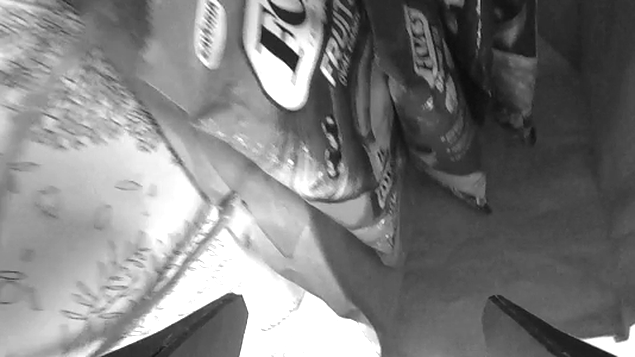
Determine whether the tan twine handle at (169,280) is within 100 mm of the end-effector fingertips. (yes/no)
yes
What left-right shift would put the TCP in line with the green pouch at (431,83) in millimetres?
right by 27
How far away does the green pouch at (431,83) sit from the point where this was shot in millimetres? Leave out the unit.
187
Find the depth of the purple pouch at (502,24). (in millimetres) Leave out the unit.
236
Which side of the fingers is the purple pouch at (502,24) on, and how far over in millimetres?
right by 70
